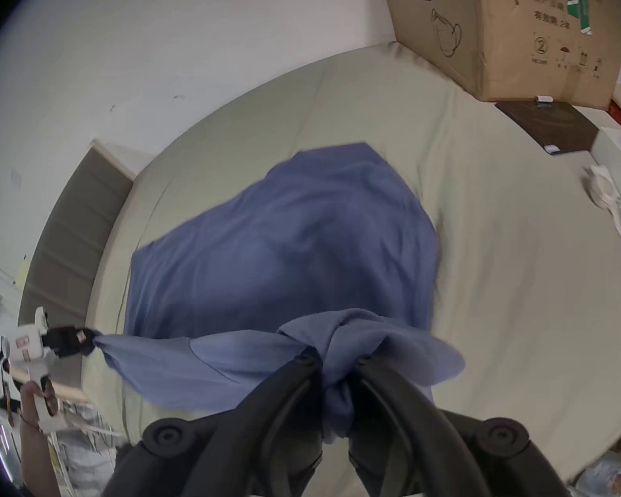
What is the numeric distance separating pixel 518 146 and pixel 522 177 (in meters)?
0.072

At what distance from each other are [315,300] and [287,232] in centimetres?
10.5

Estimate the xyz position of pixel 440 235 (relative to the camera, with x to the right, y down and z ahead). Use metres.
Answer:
(0.144, -0.016, 0.222)

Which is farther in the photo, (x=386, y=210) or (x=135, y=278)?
(x=135, y=278)

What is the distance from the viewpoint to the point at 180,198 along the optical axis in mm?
525

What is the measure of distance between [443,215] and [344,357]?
0.713 ft

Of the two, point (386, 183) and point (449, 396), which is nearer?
point (449, 396)

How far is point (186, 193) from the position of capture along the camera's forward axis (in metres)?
0.521

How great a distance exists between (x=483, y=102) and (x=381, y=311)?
0.440 meters

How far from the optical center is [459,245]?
207mm

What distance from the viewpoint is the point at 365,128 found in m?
0.353

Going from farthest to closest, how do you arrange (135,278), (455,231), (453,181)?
(135,278) → (453,181) → (455,231)

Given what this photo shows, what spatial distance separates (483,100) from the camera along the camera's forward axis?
290mm

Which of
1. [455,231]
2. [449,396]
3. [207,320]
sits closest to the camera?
[449,396]

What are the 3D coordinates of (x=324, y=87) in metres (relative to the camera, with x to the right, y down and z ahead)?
(0.026, -0.438, 0.511)

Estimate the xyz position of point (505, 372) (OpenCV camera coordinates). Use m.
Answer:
(0.178, 0.117, 0.133)

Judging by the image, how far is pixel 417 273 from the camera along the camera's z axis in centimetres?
21.2

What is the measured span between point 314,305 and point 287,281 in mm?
50

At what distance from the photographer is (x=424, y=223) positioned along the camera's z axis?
0.231 meters

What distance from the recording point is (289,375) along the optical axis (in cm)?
7.7

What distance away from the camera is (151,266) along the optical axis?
441 mm

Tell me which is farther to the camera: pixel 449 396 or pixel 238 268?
pixel 238 268

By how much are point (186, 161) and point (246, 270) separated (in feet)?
1.847
